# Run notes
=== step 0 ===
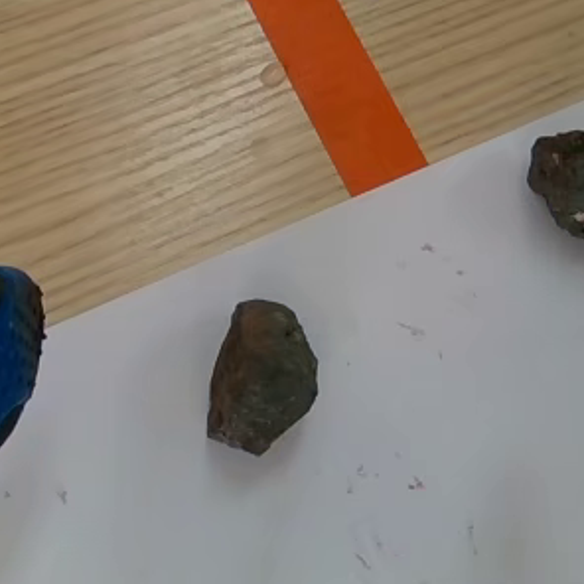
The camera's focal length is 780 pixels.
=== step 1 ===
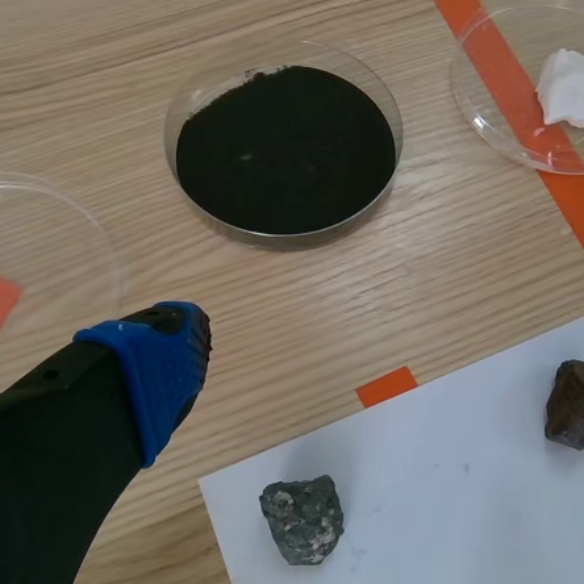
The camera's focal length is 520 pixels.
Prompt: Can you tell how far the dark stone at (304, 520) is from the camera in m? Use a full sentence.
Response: Measured from the camera, the dark stone at (304, 520) is 0.140 m away.

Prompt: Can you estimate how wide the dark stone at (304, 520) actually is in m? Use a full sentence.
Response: The true width of the dark stone at (304, 520) is 0.021 m.

